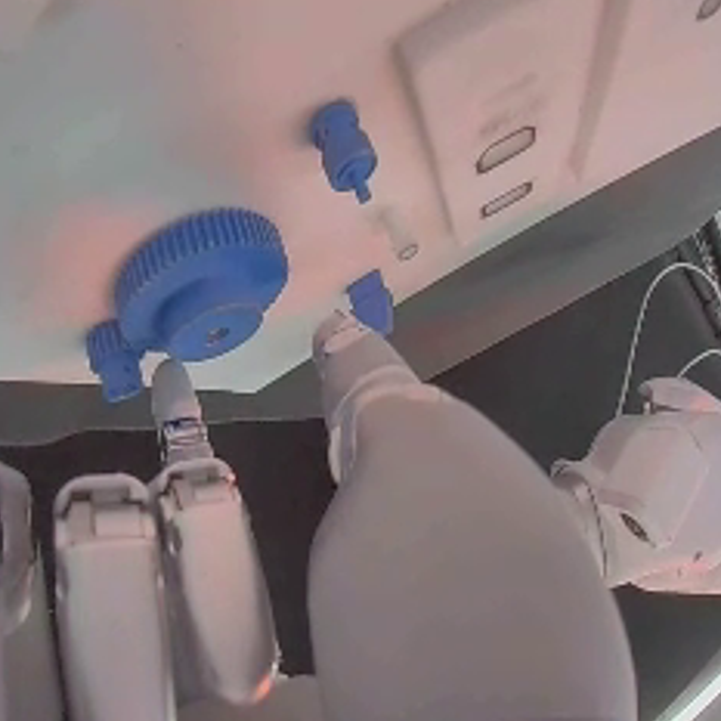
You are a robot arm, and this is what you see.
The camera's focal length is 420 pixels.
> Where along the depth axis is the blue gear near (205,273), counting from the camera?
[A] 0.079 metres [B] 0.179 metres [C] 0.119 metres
C
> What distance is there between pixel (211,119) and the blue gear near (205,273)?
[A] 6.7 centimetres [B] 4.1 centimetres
B
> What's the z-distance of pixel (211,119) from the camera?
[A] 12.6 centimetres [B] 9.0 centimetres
B
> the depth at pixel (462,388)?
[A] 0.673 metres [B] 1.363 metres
A
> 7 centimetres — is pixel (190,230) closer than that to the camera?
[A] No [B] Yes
A
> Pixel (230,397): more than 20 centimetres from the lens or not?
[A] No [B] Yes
B
